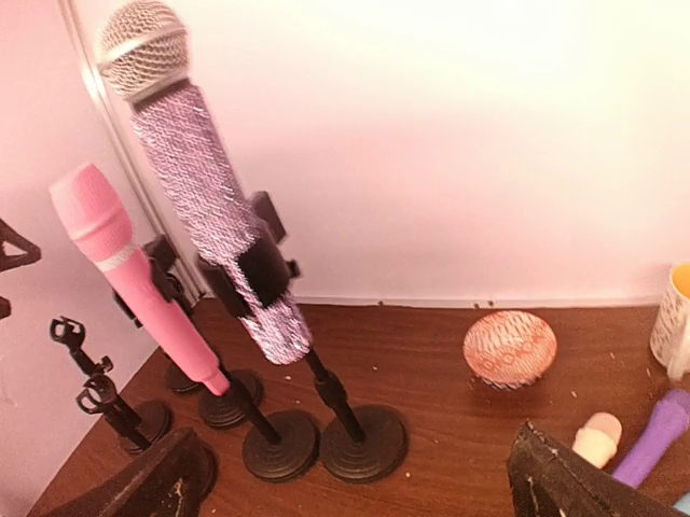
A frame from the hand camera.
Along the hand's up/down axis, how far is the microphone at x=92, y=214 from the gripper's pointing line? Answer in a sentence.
In the wrist camera image, the vertical offset of the microphone at x=92, y=214 from the gripper's pointing line is 3.4cm up.
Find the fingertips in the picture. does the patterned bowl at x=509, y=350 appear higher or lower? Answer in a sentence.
The patterned bowl at x=509, y=350 is higher in the picture.
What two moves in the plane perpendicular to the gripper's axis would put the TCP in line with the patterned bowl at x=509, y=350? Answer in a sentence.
To line the gripper up with the patterned bowl at x=509, y=350 in its own frame, it should move 21.1cm right and 21.0cm down.
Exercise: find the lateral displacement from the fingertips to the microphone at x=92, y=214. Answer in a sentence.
The left-right offset of the microphone at x=92, y=214 with respect to the end effector is 16.6cm left.
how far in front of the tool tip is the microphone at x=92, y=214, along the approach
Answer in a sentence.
To be level with the microphone at x=92, y=214, the gripper must still advance 12.3cm.
